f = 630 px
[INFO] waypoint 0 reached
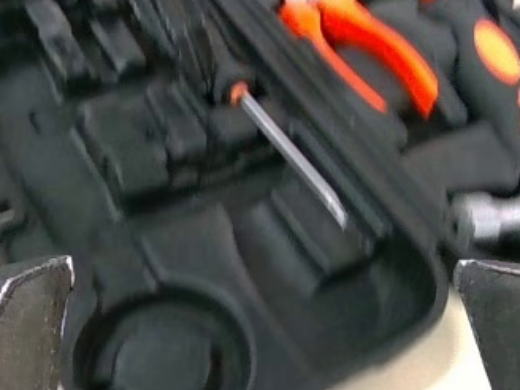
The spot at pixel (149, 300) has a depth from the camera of 0.221 metres.
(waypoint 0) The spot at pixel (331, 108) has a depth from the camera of 0.279 metres.
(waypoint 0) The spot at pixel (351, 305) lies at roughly 0.236 metres from the camera.
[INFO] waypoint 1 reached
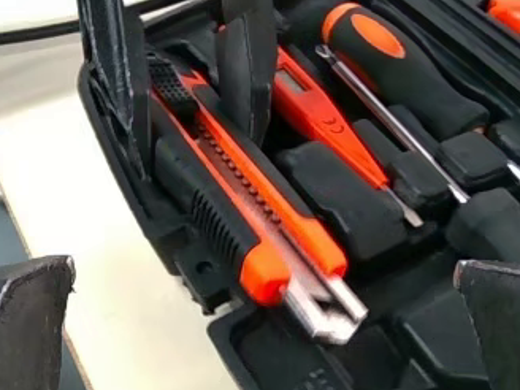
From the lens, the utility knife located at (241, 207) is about 0.193 metres away.
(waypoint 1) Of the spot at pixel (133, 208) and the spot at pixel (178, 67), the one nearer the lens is the spot at pixel (133, 208).
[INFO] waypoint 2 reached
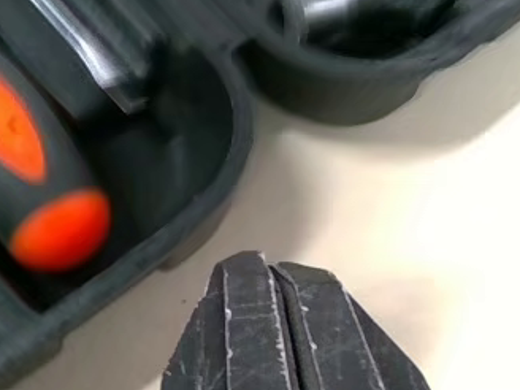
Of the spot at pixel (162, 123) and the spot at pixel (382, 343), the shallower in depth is the spot at pixel (382, 343).
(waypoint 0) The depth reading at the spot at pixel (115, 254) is 0.235 metres.
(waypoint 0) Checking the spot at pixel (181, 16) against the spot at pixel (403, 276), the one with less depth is the spot at pixel (403, 276).
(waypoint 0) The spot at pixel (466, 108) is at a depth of 0.301 metres.
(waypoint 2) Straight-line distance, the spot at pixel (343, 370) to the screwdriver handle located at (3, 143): 0.099 metres.
